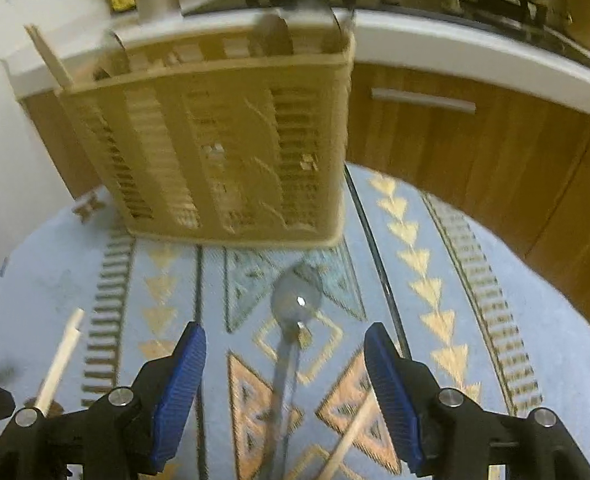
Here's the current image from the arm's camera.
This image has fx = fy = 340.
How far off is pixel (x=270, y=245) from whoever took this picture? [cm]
About 25.4 cm
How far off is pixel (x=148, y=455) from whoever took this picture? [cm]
About 5.9 cm
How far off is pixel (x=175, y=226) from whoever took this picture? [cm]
About 25.4 cm
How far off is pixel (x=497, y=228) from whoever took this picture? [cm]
About 54.7 cm
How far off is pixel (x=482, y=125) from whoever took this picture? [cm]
About 40.6 cm
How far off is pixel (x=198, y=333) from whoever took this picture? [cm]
About 11.2 cm
